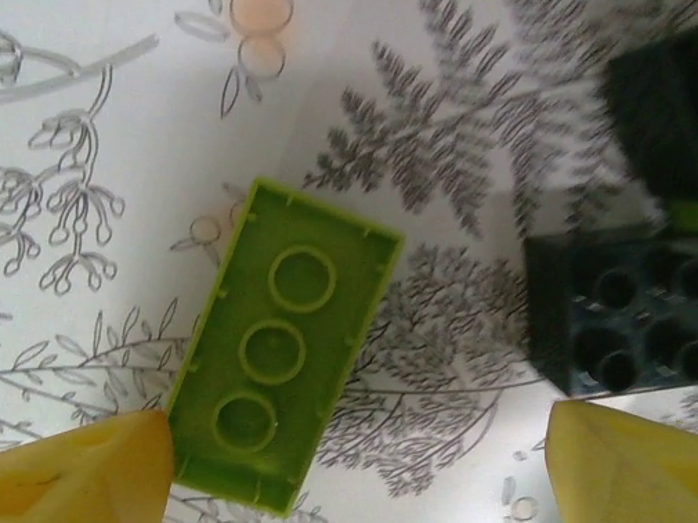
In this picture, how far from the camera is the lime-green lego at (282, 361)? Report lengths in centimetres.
I'd estimate 10.8 cm.
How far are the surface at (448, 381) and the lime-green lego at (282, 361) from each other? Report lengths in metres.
Straight line: 0.041 m.
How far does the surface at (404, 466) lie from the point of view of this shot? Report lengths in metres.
About 0.128 m.
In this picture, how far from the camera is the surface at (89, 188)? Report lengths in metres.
Estimated at 0.112 m.
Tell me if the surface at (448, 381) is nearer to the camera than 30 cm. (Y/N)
Y
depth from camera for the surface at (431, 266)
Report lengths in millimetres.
The surface at (431, 266) sits about 121 mm away.
